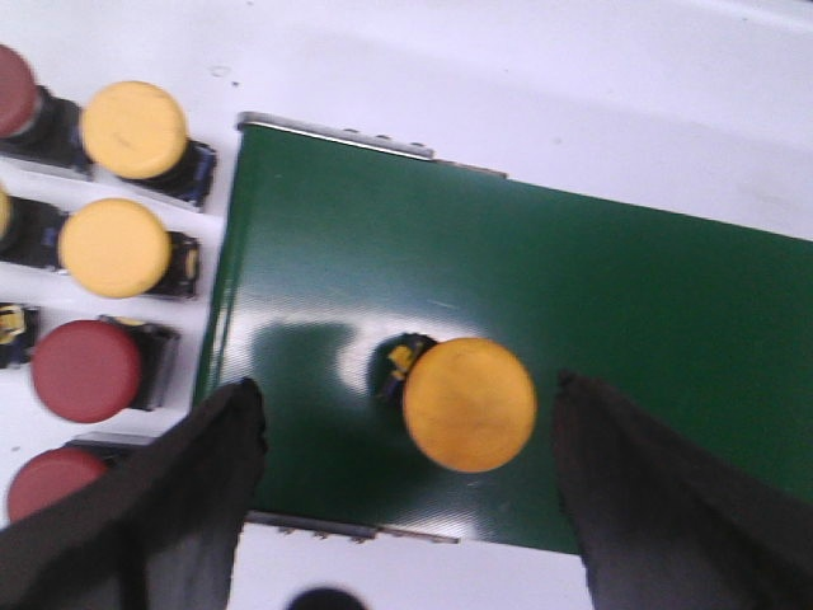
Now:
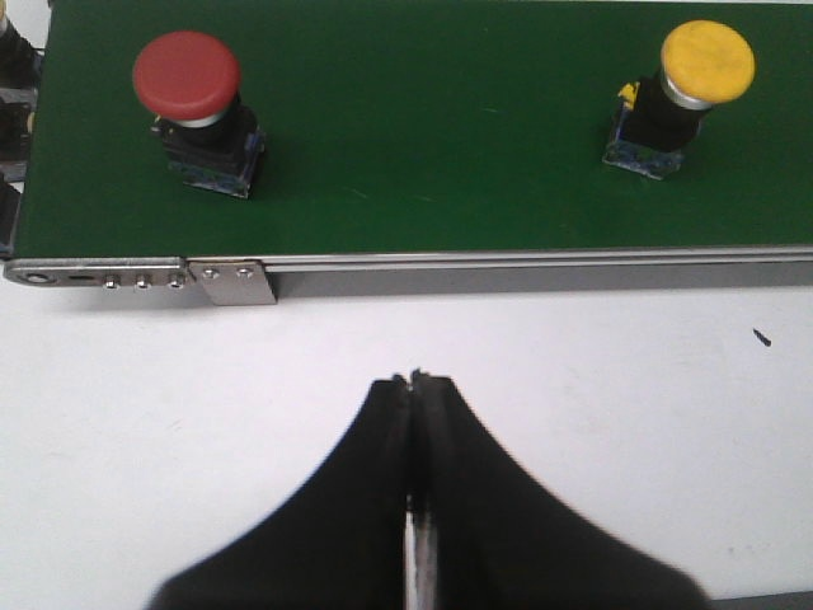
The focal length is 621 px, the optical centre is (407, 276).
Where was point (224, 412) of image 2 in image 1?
out of view
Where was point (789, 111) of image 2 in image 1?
out of view
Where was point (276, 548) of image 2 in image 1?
on the gripper
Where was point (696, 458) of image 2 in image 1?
out of view
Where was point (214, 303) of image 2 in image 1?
hidden
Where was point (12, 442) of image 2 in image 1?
out of view
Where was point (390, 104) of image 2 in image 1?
[635, 363]
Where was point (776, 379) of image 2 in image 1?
out of view
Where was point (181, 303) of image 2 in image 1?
hidden
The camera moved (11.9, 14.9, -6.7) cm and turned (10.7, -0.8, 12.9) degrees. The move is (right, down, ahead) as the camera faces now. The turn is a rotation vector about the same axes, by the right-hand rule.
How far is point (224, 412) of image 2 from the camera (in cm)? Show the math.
In image 1: out of view, so can't triangulate
Depth by eye ≈ 33.1 cm
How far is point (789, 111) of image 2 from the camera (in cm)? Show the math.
In image 1: out of view, so can't triangulate
Depth by eye ≈ 33.2 cm
